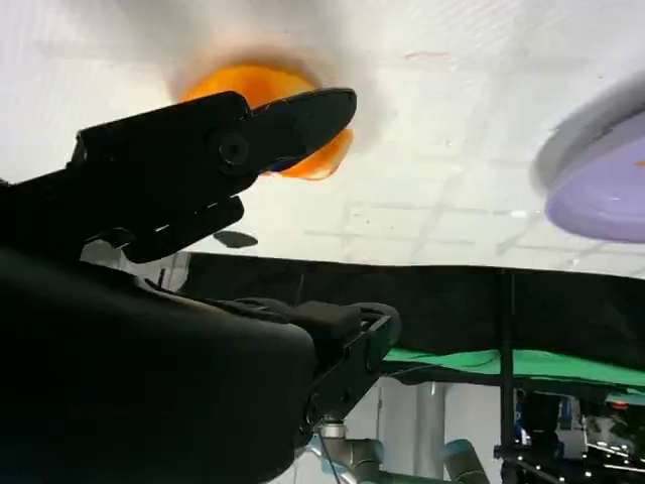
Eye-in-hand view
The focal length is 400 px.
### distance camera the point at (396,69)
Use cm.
20.3 centimeters

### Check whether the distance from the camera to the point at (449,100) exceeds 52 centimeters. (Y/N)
N

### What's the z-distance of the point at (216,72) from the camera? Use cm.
21.6 centimeters

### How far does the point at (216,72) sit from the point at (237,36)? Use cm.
3.0 centimeters

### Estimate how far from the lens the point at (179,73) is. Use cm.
21.9 centimeters

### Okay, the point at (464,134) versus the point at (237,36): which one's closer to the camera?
the point at (237,36)

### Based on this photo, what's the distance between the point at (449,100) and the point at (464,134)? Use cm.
3.6 centimeters

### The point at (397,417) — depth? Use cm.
161.5 centimeters

